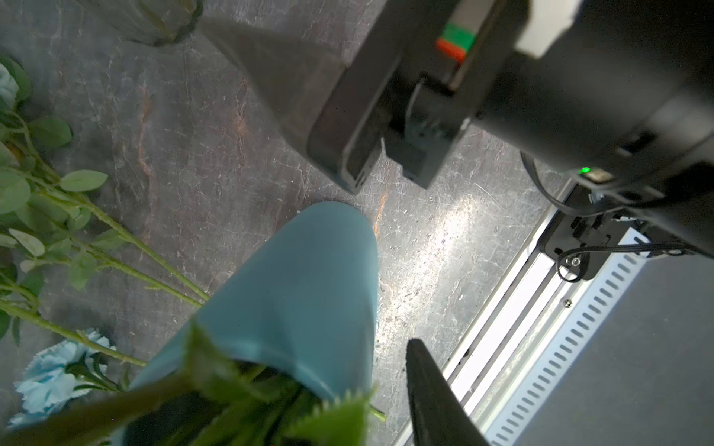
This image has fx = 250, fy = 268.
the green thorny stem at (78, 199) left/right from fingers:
left: 265 mm
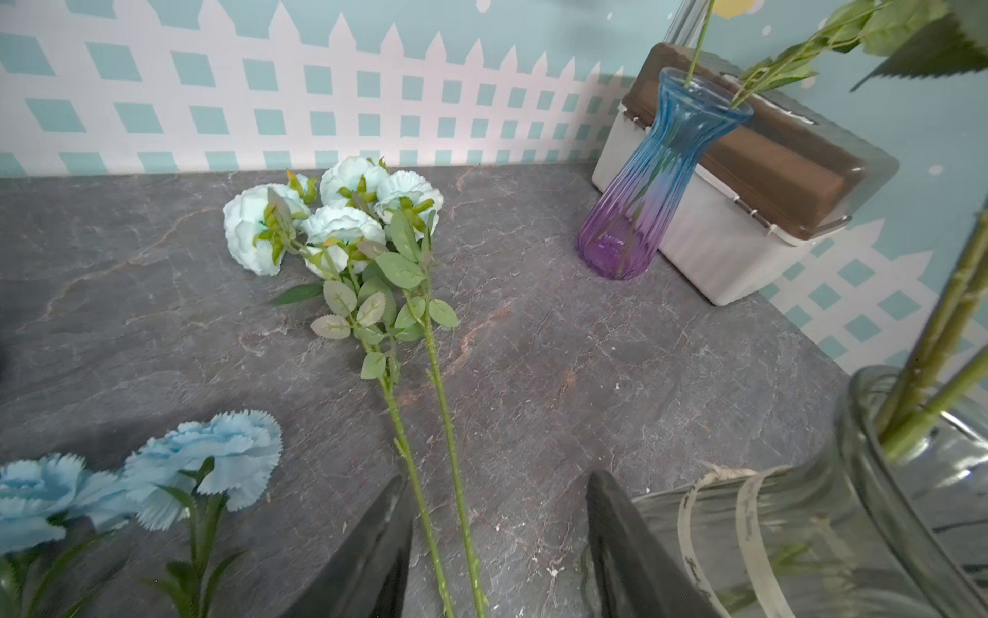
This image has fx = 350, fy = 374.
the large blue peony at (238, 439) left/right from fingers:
left: 161 mm
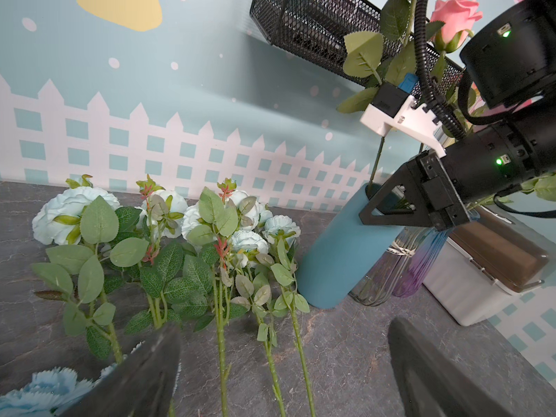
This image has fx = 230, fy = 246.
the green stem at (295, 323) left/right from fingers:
right: 17 mm
